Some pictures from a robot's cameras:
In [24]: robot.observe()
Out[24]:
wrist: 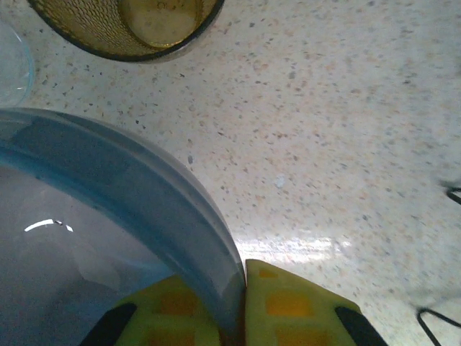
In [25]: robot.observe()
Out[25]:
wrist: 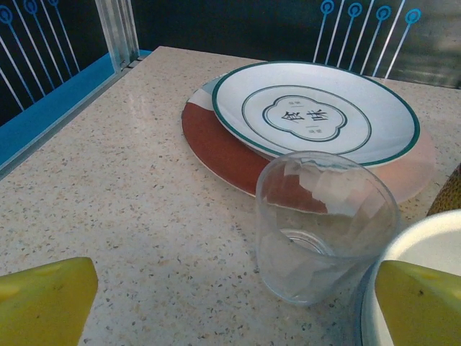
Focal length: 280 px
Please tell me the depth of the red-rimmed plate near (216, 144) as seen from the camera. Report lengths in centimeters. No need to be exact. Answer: 25 centimeters
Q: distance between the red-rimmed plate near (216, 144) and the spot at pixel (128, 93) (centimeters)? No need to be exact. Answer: 18 centimeters
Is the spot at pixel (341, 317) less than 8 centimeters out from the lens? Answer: no
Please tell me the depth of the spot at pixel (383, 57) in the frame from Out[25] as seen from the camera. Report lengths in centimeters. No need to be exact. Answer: 41 centimeters
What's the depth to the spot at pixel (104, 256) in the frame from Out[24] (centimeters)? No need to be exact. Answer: 12 centimeters
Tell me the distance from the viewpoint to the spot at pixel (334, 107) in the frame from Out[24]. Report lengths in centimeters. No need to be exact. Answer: 19 centimeters
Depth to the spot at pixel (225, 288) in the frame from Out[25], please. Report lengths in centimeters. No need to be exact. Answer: 19 centimeters
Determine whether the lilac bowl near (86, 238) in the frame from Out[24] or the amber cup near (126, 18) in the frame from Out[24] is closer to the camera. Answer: the lilac bowl
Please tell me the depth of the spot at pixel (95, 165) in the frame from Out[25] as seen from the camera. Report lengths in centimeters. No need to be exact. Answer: 27 centimeters
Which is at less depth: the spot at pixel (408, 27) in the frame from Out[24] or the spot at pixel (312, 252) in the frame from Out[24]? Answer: the spot at pixel (408, 27) in the frame from Out[24]
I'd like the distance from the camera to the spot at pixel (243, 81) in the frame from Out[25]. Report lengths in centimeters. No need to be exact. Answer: 32 centimeters
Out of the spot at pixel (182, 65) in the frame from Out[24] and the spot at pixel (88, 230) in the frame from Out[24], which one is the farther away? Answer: the spot at pixel (182, 65) in the frame from Out[24]
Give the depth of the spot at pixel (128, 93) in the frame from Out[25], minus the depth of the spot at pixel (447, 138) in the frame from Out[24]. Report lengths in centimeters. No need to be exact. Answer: 17 centimeters
